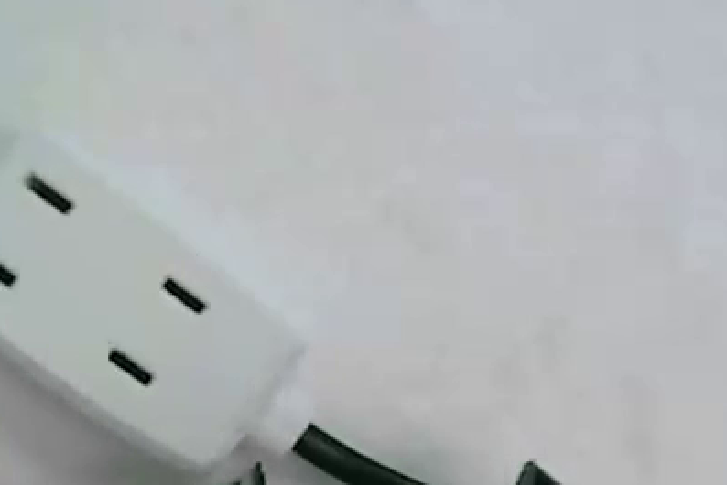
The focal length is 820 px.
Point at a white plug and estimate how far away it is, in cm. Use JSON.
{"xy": [75, 271], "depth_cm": 11.5}
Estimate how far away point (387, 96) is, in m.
0.140
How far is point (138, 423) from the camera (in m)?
0.115
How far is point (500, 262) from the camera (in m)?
0.141
